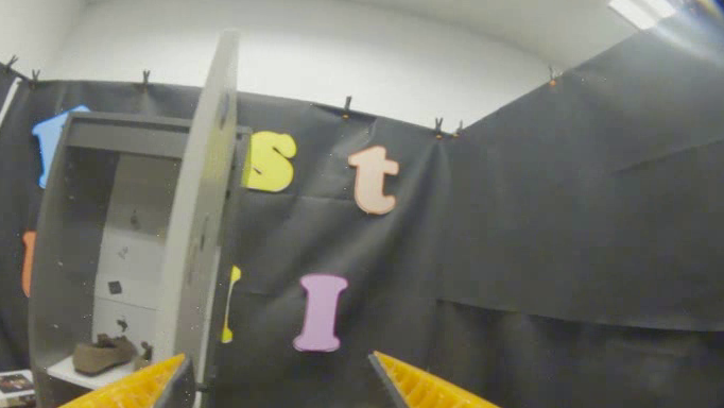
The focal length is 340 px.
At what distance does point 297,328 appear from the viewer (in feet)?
3.37

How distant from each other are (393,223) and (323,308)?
1.313 ft

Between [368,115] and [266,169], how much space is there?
1.463 ft

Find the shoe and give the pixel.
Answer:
(103, 354)

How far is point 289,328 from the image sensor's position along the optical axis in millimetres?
1019

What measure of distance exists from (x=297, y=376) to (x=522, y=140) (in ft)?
3.62

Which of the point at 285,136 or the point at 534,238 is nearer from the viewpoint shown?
the point at 534,238

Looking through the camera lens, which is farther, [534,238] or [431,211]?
[431,211]

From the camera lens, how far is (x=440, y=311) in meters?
1.13

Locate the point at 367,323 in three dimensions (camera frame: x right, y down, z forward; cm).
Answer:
(3.5, 45.8, 109.9)

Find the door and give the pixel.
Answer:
(201,264)

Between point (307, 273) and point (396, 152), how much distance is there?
577 millimetres

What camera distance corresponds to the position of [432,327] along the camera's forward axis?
112.8 centimetres

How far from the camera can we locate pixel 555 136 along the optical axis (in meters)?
0.78

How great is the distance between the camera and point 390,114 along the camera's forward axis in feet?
4.39

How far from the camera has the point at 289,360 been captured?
100.0cm

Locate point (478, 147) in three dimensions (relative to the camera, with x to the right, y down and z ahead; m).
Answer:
(0.403, -0.220, 1.101)

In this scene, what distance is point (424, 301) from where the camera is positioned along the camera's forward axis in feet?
3.74

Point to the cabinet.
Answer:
[86,264]
